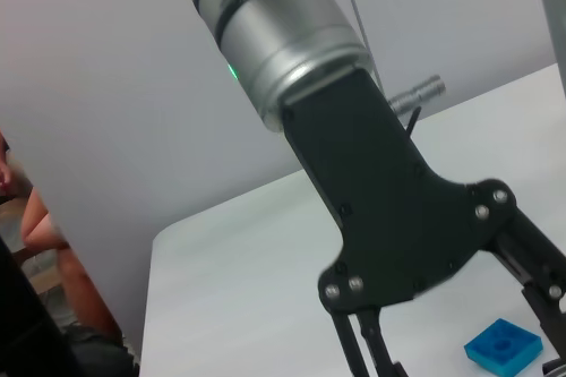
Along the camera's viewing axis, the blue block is 16.2 inches out.
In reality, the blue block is 1.3 inches wide.
